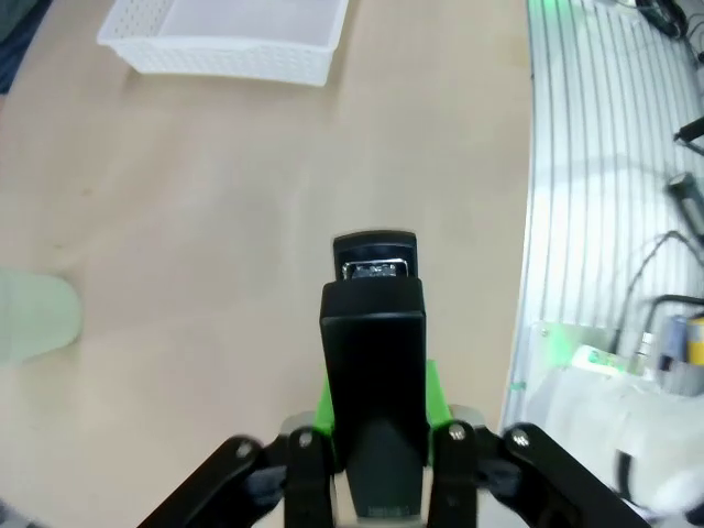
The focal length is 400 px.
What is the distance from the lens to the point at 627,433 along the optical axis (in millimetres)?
289

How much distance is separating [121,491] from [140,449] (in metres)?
0.058

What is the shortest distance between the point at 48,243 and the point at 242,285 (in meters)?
0.210

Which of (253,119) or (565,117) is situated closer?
(253,119)

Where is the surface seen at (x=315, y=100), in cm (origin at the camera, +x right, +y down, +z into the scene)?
(-3.4, -15.2, 33.5)

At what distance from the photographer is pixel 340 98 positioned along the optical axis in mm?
336

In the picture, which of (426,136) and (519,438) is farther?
(426,136)

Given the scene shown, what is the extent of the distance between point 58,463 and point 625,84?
941mm

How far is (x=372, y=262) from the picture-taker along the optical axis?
0.417 feet

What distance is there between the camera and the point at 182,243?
0.319 meters

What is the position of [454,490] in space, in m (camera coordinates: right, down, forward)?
(0.023, 0.050, 0.079)

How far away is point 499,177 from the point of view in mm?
341

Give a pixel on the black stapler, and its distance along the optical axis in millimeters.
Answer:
(373, 319), 102 millimeters

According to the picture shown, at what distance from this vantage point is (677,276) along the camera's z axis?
0.484 metres

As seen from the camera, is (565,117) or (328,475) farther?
(565,117)

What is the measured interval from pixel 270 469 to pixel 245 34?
38.2 centimetres

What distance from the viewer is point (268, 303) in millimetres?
320

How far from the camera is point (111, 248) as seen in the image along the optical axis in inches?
12.36
